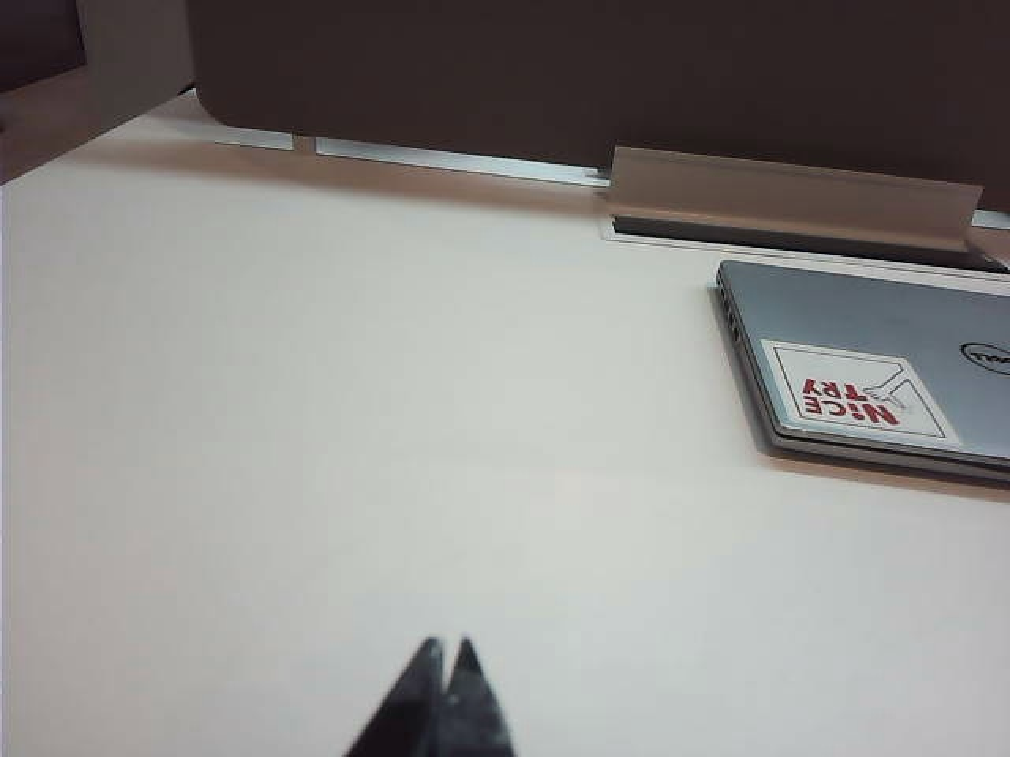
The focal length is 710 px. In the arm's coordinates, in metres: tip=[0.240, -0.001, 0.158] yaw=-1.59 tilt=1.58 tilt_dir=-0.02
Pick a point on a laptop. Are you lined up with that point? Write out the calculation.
Laptop: at (884, 379)
Going straight down, the gripper lands: below the image
Offset right in the image: about 0.235 m
Offset up in the image: about 0.316 m
Image right, in the arm's axes = (cos(yaw), sin(yaw)) = (cos(-1.59), sin(-1.59)) = (-0.019, -1.000)
Image up, in the arm's axes = (-sin(yaw), cos(yaw)) = (1.000, -0.019)
Move = offset right * image right + offset up * image up = 0.235 * (-0.019, -1.000) + 0.316 * (1.000, -0.019) = (0.312, -0.241) m
New position = tip + move = (0.240, -0.001) + (0.312, -0.241) = (0.552, -0.242) m
Distance to move = sqrt(0.312^2 + (-0.241)^2) = 0.394 m
Lined up (within 0.02 m)? 0.394 >= 0.02, so no
